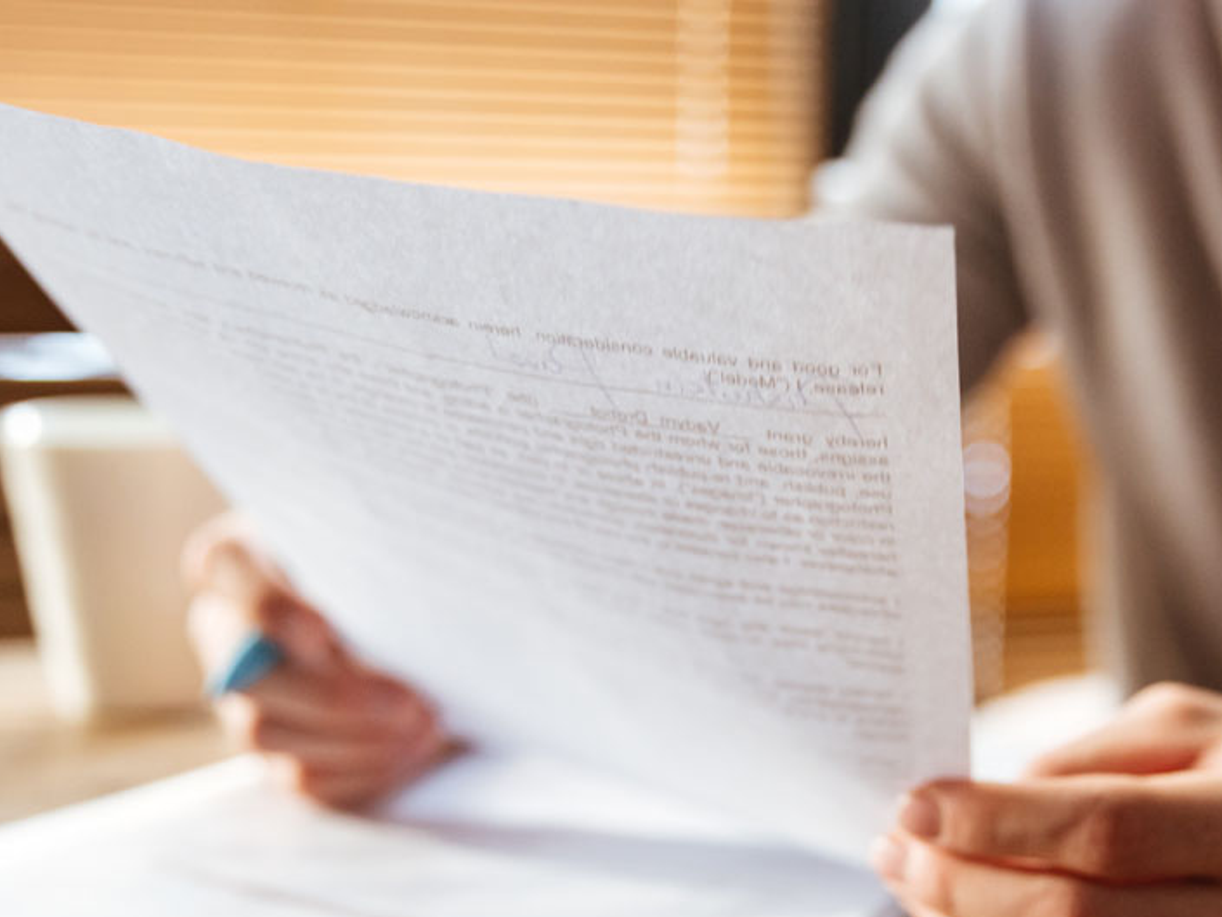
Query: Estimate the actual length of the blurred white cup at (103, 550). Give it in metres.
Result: about 0.101 m
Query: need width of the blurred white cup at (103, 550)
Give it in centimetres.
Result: about 6.5 cm
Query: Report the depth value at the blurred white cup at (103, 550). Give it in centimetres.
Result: about 57.6 cm
